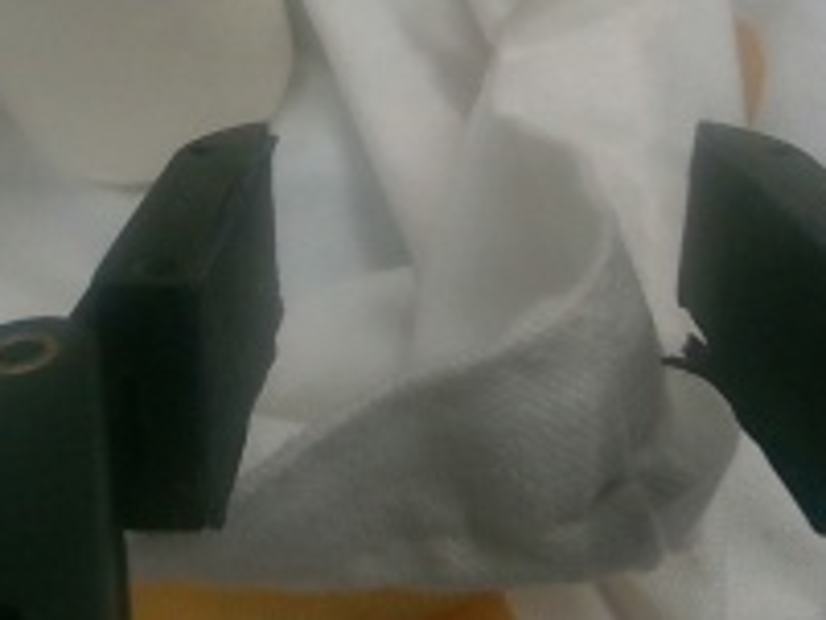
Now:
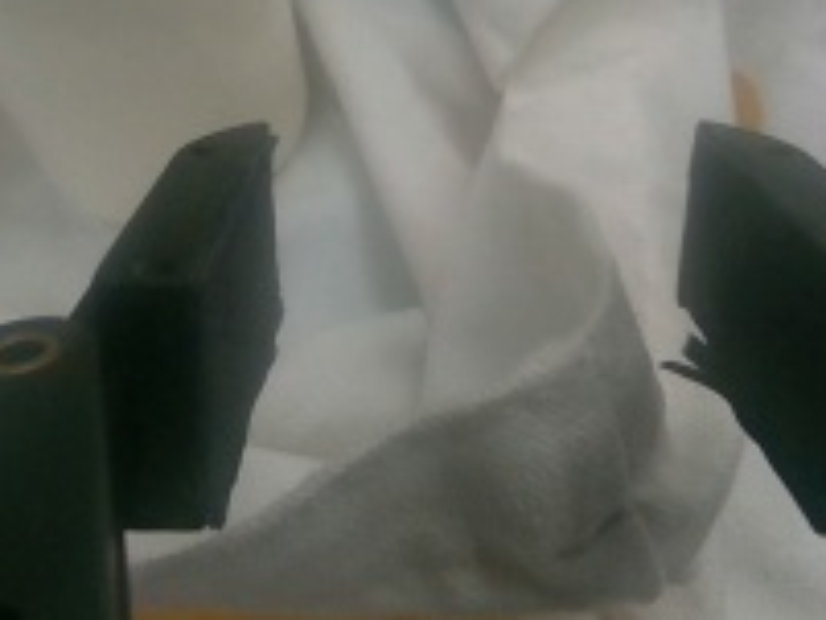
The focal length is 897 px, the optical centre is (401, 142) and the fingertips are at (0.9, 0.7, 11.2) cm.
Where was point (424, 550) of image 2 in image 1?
[411, 519]
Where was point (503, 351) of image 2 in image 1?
[495, 310]
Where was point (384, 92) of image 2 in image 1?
[373, 47]
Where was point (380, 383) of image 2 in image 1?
[366, 345]
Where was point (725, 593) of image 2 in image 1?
[725, 554]
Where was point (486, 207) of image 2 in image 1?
[480, 163]
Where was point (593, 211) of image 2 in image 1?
[591, 165]
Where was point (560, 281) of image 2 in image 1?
[556, 237]
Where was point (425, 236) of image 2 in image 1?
[415, 193]
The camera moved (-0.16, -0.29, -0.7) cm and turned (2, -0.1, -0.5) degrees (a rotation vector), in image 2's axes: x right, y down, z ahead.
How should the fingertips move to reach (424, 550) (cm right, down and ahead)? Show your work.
In image 1: (411, 519)
Lens distortion: small
Corrected for the turn = (411, 519) rotated by (-2, 0.1, 0.5) degrees = (409, 556)
Shift in x = 409 − 424 = -15 px
Pixels from centre = 409 − 401 = 8 px
Depth = (focal length × move right − pixels from centre × move ahead) / shift = (897 × (-0.16) − 8 × (-0.7)) / (-15) = (-143.52 − (-5.6)) / (-15) = -137.92 / (-15) = 9.2 cm
Right of the camera = (x − centre x) × depth / focal length = (424 − 401) × 9.2 / 897 = 0.2 cm
Down from the camera = (y − centre y) × depth / focal length = (550 − 142) × 9.2 / 897 = 4.2 cm
From the fingertips = (right, down, depth) − fingertips = (0.2, 4.2, 9.2) − (0.9, 0.7, 11.2) = (-0.7, 3.5, -2.0) cm
Would closing now pinch that exact spot? no
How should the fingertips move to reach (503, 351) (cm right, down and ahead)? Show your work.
In image 1: (495, 310)
Lens distortion: small
Corrected for the turn = (495, 310) rotated by (-2, 0.1, 0.5) degrees = (496, 343)
Shift in y = 343 − 351 = -8 px, too small to triangulate
Depth by eye ≈ 14.5 cm
Right of the camera = (x − centre x) × depth / focal length = (503 − 401) × 14.5 / 897 = 1.6 cm
Down from the camera = (y − centre y) × depth / focal length = (351 − 142) × 14.5 / 897 = 3.4 cm
From the fingertips = (right, down, depth) − fingertips = (1.6, 3.4, 14.5) − (0.9, 0.7, 11.2) = (0.7, 2.7, 3.3) cm
Would closing now pinch that exact spot? no
